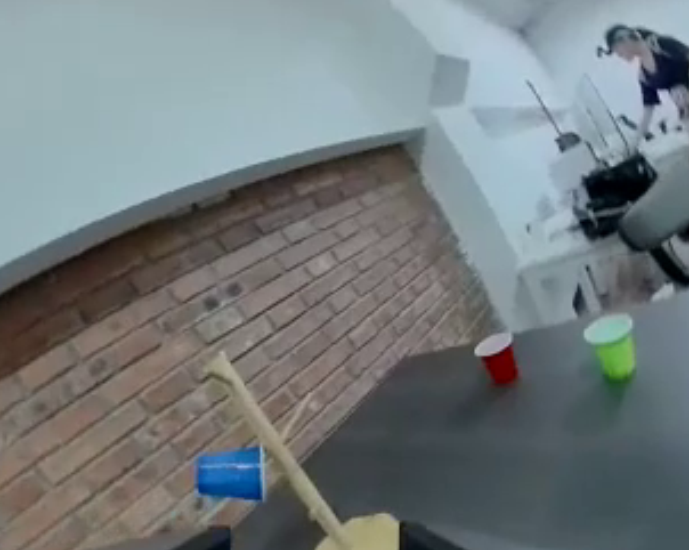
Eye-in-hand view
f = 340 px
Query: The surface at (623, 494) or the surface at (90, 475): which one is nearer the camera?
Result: the surface at (623, 494)
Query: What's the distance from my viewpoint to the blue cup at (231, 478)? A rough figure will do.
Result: 33 cm
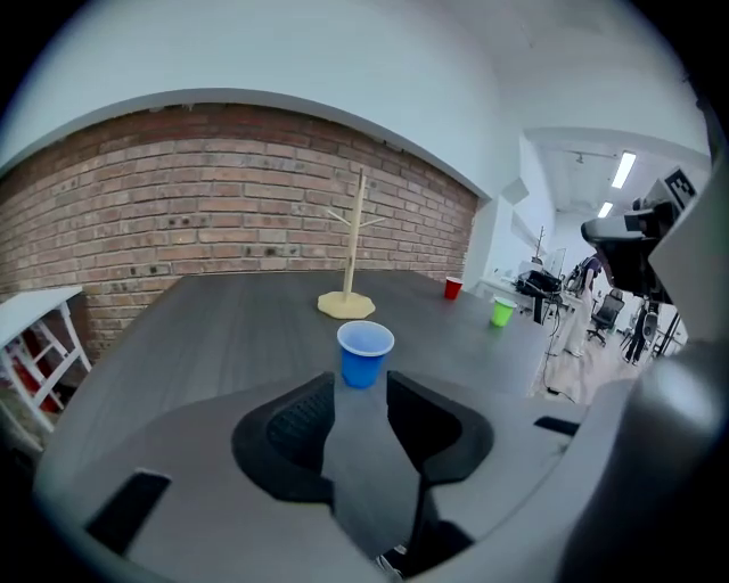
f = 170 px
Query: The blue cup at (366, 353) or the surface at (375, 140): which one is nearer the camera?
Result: the blue cup at (366, 353)
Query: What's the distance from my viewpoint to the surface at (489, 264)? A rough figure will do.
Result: 135 cm
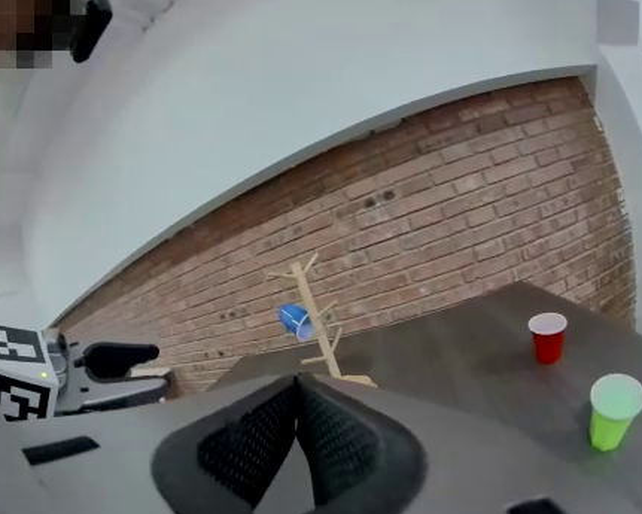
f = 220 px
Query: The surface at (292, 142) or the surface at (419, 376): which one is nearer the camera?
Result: the surface at (419, 376)
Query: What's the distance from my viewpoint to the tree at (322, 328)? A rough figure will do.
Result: 48 cm
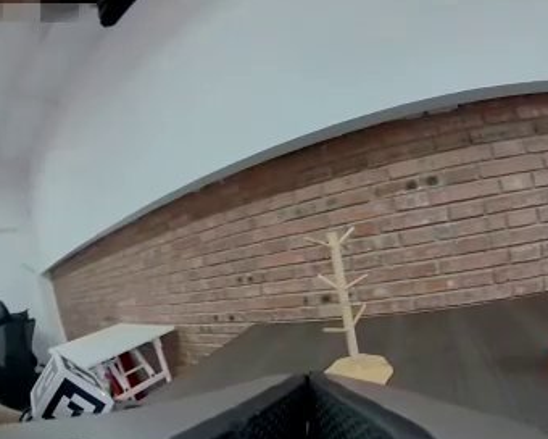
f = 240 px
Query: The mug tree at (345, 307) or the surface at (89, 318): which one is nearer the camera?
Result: the mug tree at (345, 307)
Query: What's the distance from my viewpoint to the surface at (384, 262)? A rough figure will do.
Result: 81 cm
